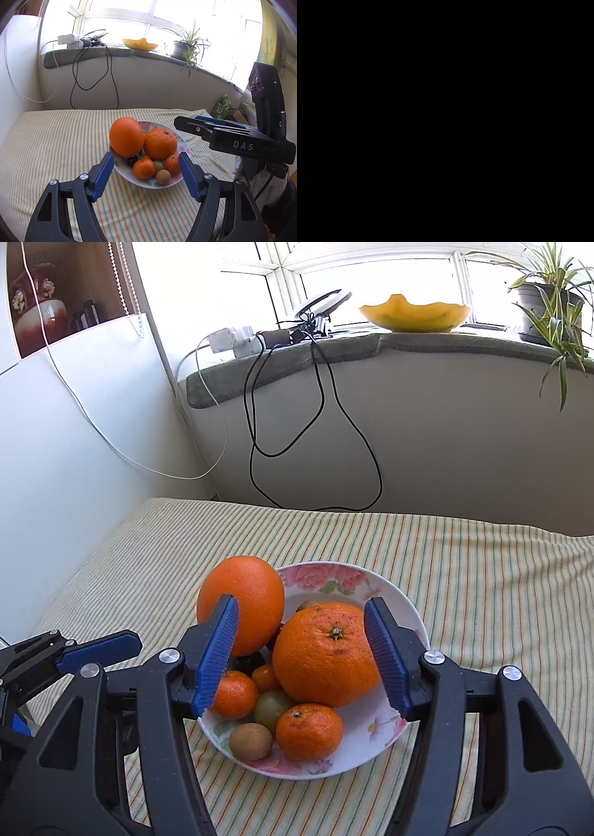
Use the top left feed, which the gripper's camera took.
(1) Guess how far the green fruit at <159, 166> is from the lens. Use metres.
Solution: 0.193 metres, roughly.
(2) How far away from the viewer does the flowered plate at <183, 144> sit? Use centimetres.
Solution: Around 25.9 centimetres.
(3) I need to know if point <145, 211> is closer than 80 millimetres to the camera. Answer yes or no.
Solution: no
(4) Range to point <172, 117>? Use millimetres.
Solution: It's about 396 millimetres away.
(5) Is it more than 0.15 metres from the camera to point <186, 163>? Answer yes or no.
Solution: no
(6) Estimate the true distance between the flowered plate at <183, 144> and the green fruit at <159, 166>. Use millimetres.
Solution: roughly 96 millimetres
